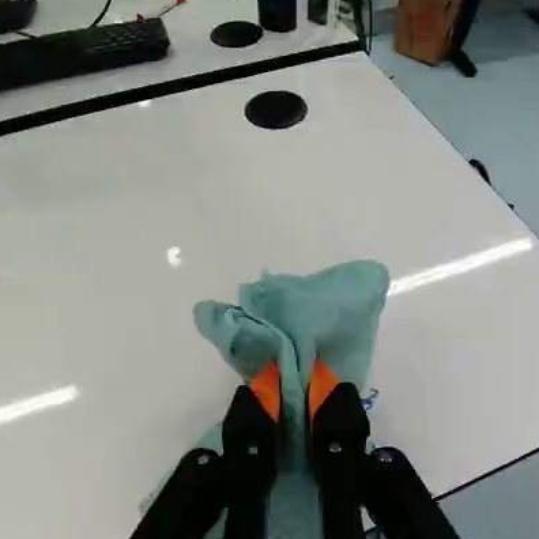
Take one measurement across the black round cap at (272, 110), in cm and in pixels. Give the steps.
True size ≈ 8.7 cm
Endpoints: (245, 110), (306, 110)
Size in the image = 306 - 245 = 61 px
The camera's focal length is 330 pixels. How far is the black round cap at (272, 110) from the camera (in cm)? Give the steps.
Depth = focal length * true size / size in the image = 330 * 8.7 / 61 = 47.1 cm
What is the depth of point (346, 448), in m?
0.119
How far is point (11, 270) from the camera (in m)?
0.340
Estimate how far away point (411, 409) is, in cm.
27.3
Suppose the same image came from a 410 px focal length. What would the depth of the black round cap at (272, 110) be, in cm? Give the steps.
Depth = focal length * true size / size in the image = 410 * 8.7 / 61 = 58.5 cm
